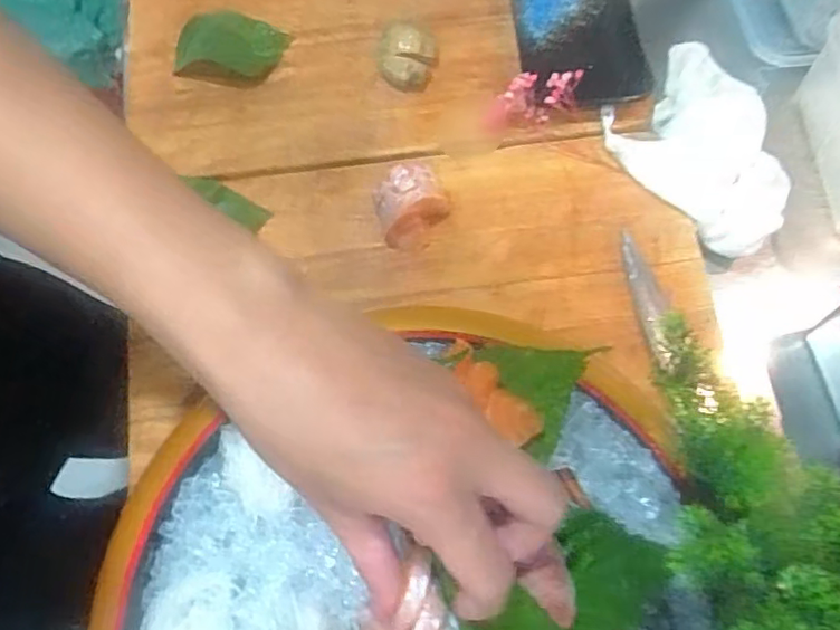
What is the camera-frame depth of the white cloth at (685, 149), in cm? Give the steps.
Opposite edges: (605, 106), (757, 250)
Actual size across the view ≈ 15.1 cm
Size in the image = √((757 − 605)² + (250 − 106)²) = 209 px
Focal length ≈ 670 px
Depth = focal length × actual size / size in the image = 670 × 15.1 / 209 = 48.4 cm
